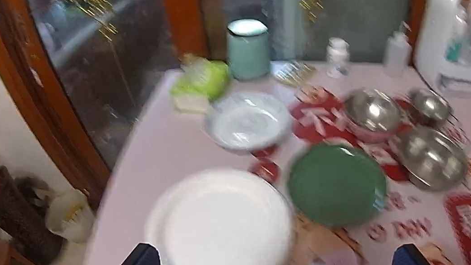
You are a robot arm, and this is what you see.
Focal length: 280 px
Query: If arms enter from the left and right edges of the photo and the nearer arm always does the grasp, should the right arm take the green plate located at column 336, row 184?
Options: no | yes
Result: yes
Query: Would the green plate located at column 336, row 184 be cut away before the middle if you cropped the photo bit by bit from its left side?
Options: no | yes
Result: no
